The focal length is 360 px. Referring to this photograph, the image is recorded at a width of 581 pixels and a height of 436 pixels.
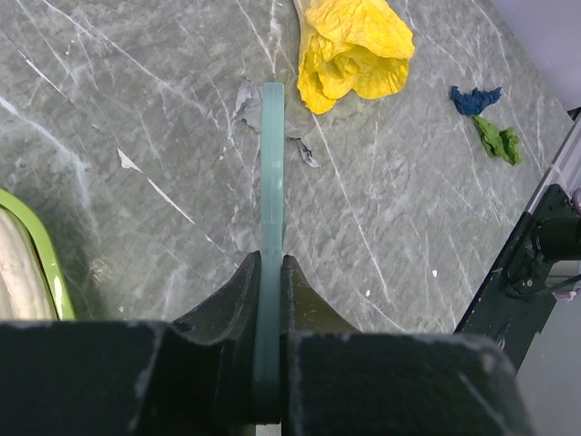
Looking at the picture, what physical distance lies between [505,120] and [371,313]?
1.263 ft

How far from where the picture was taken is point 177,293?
339 millimetres

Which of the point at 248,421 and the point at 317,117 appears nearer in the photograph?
the point at 248,421

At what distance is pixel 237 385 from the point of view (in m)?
0.06

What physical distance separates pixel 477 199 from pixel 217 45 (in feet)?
1.32

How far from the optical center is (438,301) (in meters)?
0.46

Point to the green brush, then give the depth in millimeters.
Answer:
(271, 164), 156 millimeters

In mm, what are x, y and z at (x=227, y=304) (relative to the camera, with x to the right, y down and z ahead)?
(-16, 22, 89)

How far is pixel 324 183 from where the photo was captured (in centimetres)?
41.7

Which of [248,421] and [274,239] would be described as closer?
[248,421]

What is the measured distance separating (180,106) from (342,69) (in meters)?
0.19

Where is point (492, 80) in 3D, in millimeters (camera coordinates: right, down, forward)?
(318, -215, 558)

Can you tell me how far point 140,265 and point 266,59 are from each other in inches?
10.33

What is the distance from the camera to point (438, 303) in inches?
18.09

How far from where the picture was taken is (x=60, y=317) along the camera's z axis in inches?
9.18

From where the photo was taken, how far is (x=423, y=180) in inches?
18.70

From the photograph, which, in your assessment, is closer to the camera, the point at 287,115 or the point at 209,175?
the point at 209,175

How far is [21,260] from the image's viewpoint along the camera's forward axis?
0.745ft
